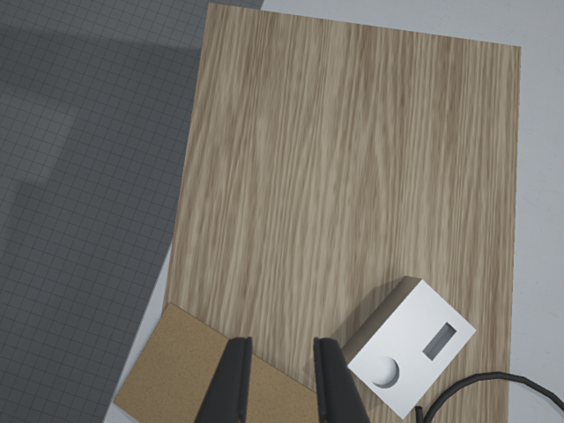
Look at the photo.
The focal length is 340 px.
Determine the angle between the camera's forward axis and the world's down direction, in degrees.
7 degrees

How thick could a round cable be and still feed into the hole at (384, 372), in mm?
29 millimeters

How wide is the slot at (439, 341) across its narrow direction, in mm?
13 millimeters

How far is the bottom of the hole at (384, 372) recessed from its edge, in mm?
9 millimeters

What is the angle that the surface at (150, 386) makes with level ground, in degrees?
12 degrees

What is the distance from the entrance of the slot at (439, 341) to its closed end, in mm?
15 millimeters

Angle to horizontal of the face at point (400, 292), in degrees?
90 degrees

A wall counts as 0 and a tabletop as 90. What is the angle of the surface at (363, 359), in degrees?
90 degrees

